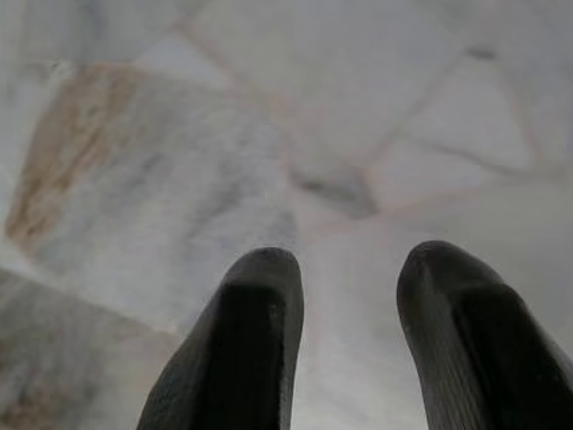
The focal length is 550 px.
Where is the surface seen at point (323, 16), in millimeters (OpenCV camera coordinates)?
(49, -257, 717)

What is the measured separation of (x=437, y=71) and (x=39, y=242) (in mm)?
590

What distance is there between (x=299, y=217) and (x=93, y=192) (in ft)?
0.980

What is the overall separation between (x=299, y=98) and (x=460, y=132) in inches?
8.10

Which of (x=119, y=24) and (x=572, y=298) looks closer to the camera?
(x=572, y=298)

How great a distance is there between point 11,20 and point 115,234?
1.290ft

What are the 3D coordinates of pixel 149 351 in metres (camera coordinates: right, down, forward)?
(-0.177, 0.179, 0.719)

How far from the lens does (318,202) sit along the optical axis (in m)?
0.683

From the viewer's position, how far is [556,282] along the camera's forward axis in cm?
61.2

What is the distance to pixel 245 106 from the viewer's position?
2.375 ft

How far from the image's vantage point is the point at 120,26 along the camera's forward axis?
2.702 ft

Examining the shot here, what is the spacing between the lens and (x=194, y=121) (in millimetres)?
743

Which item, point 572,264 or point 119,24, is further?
point 119,24

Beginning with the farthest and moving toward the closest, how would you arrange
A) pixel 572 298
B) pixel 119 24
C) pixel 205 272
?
pixel 119 24, pixel 205 272, pixel 572 298

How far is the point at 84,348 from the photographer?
0.748 meters

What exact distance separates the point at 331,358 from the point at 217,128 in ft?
1.084

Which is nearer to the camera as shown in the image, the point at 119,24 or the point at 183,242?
the point at 183,242

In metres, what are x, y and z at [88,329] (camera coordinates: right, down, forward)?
(-0.268, 0.157, 0.749)

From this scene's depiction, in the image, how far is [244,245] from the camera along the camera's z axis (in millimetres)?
698

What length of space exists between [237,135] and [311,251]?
182 mm

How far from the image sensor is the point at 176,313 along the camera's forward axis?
71.4cm

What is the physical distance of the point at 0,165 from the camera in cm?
83.3

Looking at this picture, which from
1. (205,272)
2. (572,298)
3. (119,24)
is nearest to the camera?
(572,298)
